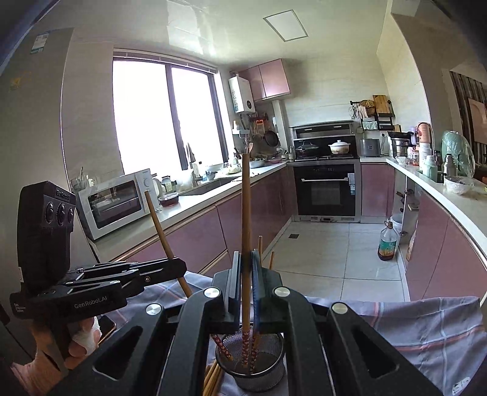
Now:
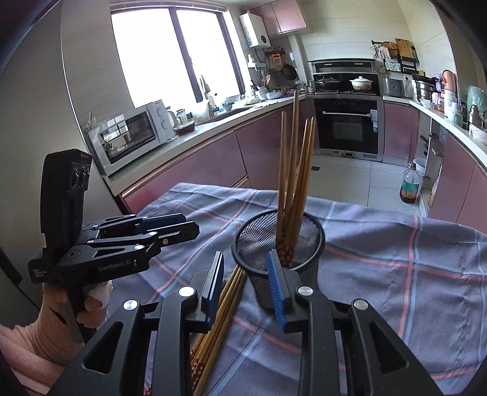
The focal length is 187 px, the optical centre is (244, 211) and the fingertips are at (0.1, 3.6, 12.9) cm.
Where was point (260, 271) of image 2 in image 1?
[234, 373]
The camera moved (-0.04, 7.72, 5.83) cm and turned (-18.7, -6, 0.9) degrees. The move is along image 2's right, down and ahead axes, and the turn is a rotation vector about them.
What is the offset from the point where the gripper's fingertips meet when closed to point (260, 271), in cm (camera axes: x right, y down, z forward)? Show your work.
Match in image 1: (234, 373)
Lens distortion: too large to triangulate
Depth ≈ 14.6 cm
Right of the camera ≈ 1.2 cm
Down from the camera ≈ 4.9 cm
From the fingertips = (right, down, depth) − fingertips = (1.2, 4.9, 14.6) − (0.1, 3.6, 12.9) = (1.1, 1.3, 1.7) cm
If I closed now, would that point be between the fingertips? maybe
